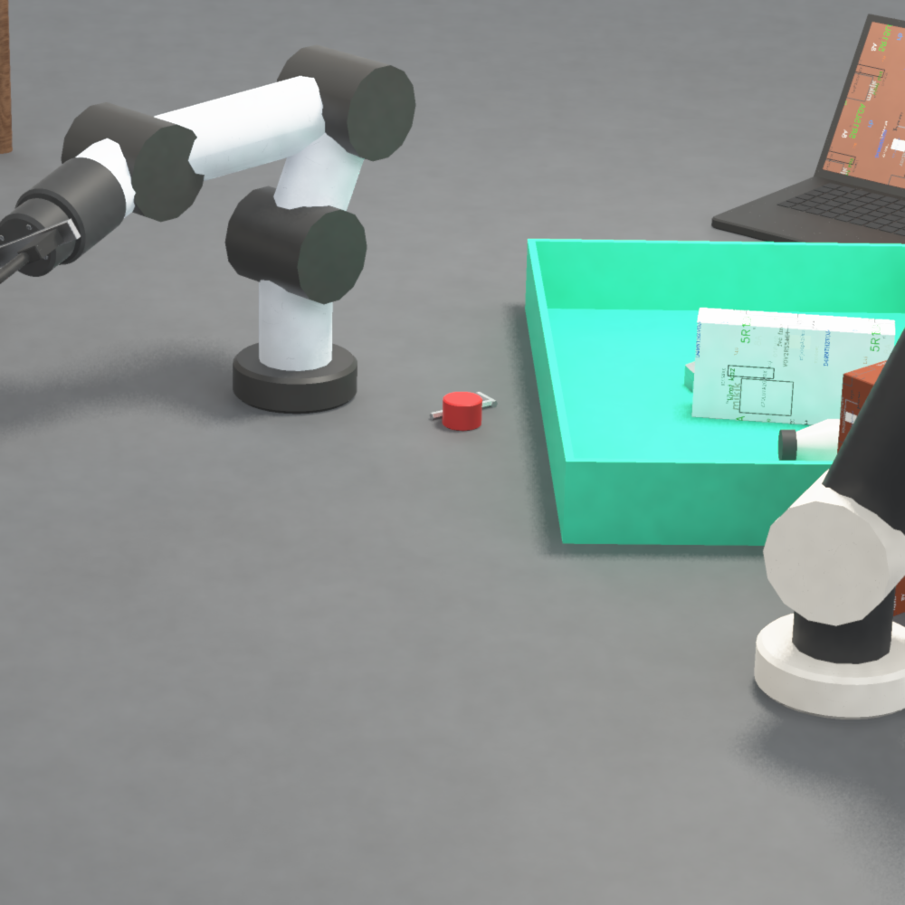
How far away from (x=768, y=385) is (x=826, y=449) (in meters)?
0.15

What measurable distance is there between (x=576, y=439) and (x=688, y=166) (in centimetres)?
90.4

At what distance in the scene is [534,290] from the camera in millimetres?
3085

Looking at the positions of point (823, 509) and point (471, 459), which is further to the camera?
point (471, 459)

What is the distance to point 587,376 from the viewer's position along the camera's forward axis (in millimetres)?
3044

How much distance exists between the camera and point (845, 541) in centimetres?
233.2

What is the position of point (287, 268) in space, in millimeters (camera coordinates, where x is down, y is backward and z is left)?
(-168, -2886, 151)

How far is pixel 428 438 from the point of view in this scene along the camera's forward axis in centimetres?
289.1

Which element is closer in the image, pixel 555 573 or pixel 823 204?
pixel 555 573

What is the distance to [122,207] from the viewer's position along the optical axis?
279.9 centimetres

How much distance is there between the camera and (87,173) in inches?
109.33

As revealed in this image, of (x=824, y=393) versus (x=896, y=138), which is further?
(x=896, y=138)

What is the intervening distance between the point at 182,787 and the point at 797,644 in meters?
0.49

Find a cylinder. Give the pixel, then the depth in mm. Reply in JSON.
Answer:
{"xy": [462, 411], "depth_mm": 2901}

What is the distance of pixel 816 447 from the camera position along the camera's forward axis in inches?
110.35

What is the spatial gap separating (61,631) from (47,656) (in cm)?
4.7

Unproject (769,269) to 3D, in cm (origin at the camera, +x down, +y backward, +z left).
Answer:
(-18.6, -321.6, -32.3)

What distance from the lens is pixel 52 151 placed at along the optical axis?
3.71 m
